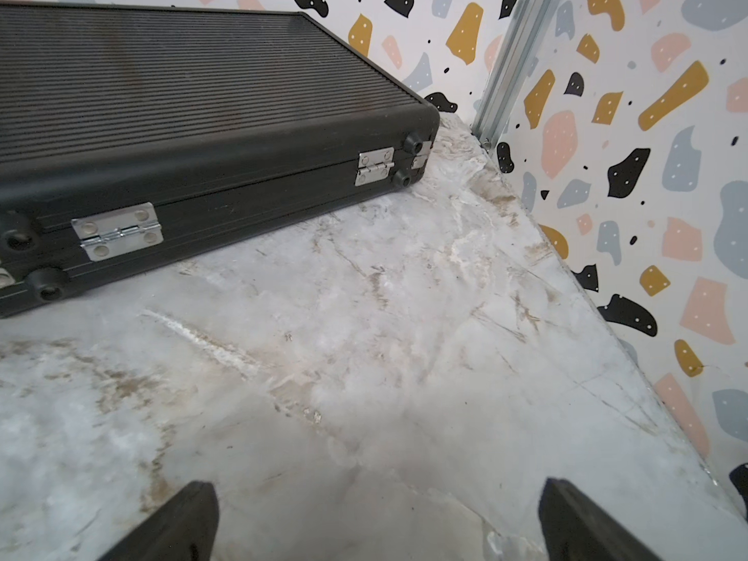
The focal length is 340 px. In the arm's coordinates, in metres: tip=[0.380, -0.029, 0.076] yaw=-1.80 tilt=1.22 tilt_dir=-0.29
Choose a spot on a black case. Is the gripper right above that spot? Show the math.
Black case: at (72, 112)
Spot straight below the gripper: (354, 546)
Error right in the picture ≈ -0.159 m
Error up in the picture ≈ 0.148 m
Picture right, in the arm's axes = (cos(yaw), sin(yaw)) = (cos(-1.80), sin(-1.80)) = (-0.227, -0.974)
Picture up, in the arm's axes = (-sin(yaw), cos(yaw)) = (0.974, -0.227)
Move = error right · picture right + error up · picture up = -0.159 · (-0.227, -0.974) + 0.148 · (0.974, -0.227) = (0.180, 0.121) m
Goal = tip + move = (0.380, -0.029) + (0.180, 0.121) = (0.560, 0.092) m
Length of the move = √(0.180² + 0.121²) = 0.217 m
Lined up (within 0.02 m)? 0.217 ≥ 0.02, so no
